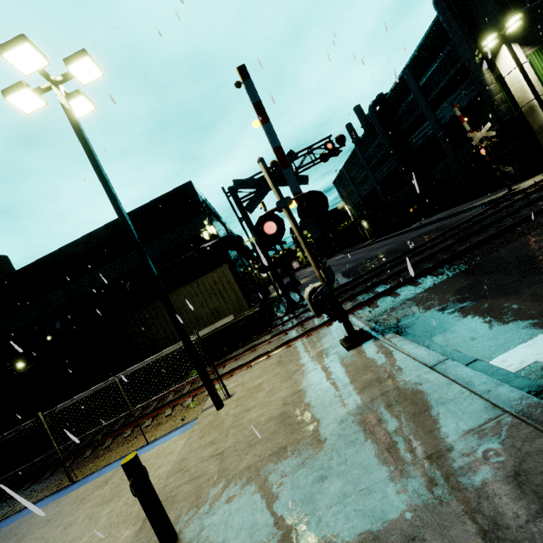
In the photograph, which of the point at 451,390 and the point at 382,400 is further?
the point at 382,400

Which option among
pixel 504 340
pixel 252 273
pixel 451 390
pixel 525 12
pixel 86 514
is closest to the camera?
pixel 451 390

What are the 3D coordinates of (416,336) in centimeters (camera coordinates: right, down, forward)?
(315, 141, 591)

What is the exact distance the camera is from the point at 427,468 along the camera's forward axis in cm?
268

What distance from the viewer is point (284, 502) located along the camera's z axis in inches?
124

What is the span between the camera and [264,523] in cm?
302

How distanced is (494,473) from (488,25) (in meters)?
28.3

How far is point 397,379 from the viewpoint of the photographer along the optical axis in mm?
4363

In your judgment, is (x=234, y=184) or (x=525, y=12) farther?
(x=525, y=12)

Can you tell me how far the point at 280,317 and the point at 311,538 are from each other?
43.7 feet

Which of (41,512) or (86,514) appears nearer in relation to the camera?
(41,512)

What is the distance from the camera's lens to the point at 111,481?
6387 millimetres

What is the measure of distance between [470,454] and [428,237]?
814 inches

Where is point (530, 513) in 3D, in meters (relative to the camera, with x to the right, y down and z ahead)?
(1.87, 1.75, 1.96)

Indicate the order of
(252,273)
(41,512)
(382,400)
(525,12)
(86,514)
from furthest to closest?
(252,273)
(525,12)
(86,514)
(382,400)
(41,512)

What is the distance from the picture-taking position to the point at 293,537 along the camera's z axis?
269cm

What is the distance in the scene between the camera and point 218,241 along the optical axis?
17.4 meters

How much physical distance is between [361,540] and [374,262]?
68.7 ft

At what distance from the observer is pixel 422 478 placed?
8.56 feet

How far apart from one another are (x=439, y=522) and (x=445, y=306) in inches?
222

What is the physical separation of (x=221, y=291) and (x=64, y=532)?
9643mm

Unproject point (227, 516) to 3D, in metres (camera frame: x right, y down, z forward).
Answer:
(-0.55, 3.06, 3.39)

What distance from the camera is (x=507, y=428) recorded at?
2654 millimetres
